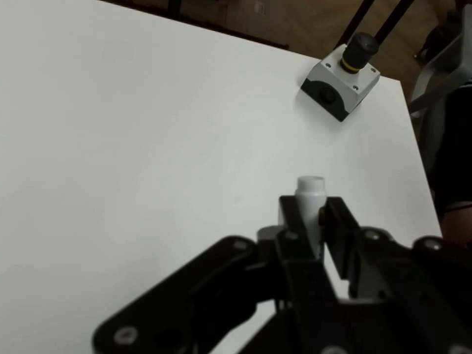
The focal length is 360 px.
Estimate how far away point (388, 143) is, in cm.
53.1
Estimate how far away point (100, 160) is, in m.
0.38
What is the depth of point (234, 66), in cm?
51.2
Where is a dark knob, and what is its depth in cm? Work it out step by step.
Location: (358, 51)
Endpoints: (348, 44), (368, 61)
Apparent size = sqrt((368 - 348)^2 + (61 - 44)^2) = 26 px
Real size ≈ 3.5 cm
Depth = focal length * real size / apparent size = 360 * 3.5 / 26 = 48.5 cm
